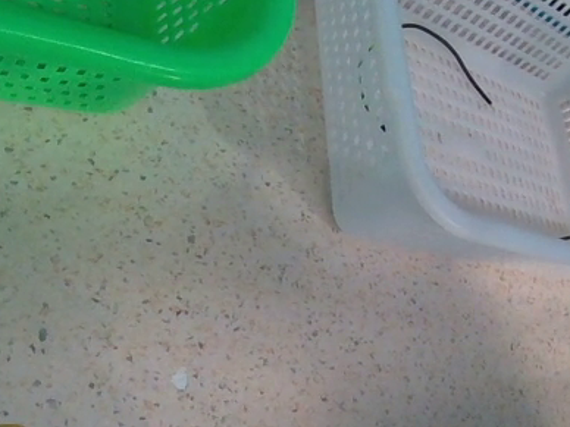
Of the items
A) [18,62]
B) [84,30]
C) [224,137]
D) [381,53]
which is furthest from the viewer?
[224,137]

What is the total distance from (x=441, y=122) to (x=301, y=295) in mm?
202

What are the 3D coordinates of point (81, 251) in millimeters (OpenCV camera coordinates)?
(-91, 17, 261)

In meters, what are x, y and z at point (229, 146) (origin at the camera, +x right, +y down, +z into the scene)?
(-0.031, -0.038, 0.329)

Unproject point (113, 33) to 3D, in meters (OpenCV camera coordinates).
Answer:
(-0.056, -0.059, 0.194)

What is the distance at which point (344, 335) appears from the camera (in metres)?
0.32

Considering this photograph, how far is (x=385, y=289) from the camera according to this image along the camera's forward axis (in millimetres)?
354

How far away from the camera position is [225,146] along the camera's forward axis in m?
0.33

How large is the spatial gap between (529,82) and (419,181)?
0.36 m

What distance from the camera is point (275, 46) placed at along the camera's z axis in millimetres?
239

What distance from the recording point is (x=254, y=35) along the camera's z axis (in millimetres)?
234

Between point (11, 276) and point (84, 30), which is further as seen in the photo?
point (11, 276)

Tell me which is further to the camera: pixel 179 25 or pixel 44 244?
pixel 179 25

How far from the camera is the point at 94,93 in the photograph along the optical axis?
248 millimetres

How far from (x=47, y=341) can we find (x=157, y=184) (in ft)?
0.31

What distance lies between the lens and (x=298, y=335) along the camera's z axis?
0.31 m

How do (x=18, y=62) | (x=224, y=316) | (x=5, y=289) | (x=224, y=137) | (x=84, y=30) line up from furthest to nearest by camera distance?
(x=224, y=137)
(x=224, y=316)
(x=5, y=289)
(x=18, y=62)
(x=84, y=30)

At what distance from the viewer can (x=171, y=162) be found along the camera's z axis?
0.998 feet

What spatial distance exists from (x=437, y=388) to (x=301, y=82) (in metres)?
0.21

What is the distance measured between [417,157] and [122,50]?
125mm

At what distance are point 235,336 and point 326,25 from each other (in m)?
0.20

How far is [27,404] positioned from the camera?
0.23 metres

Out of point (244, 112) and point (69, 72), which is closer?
point (69, 72)
